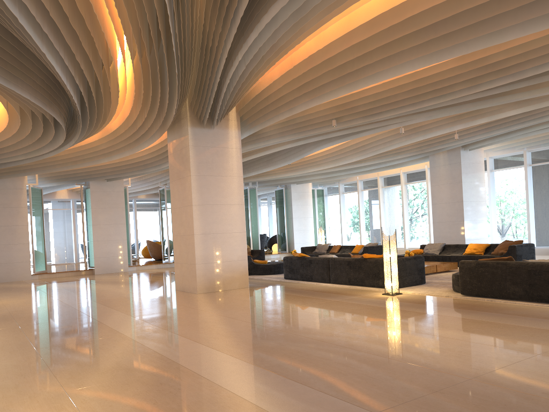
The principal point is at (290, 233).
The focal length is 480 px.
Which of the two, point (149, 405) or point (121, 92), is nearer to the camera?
point (149, 405)

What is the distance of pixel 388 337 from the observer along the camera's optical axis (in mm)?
5122

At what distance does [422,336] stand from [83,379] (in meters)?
3.37

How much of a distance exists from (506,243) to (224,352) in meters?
9.65

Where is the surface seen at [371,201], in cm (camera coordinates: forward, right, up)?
(2240, 378, 148)

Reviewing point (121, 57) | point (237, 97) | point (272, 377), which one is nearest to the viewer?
point (272, 377)

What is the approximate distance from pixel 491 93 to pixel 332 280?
4.83 meters

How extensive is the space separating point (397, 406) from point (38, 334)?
5.25 m

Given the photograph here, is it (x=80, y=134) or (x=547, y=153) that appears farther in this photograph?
(x=547, y=153)

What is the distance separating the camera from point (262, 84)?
899cm

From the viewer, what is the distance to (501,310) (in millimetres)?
6302

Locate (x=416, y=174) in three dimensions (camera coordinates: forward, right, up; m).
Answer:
(20.08, 5.32, 2.48)

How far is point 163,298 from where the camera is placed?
966cm

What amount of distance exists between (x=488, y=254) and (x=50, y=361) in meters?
10.9

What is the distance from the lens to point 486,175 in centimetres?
1742

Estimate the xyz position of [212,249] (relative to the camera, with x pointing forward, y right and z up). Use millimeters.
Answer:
(10222, -1697, -338)

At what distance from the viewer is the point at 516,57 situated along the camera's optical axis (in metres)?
7.54

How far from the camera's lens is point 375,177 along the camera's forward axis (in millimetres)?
22011

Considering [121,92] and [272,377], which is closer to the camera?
[272,377]

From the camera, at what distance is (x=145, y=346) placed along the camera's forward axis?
5.32 metres

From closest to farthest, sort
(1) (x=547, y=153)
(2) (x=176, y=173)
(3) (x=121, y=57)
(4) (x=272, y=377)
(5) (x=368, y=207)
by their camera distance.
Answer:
(4) (x=272, y=377), (3) (x=121, y=57), (2) (x=176, y=173), (1) (x=547, y=153), (5) (x=368, y=207)

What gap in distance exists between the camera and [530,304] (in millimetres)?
6611

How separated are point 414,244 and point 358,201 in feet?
12.3
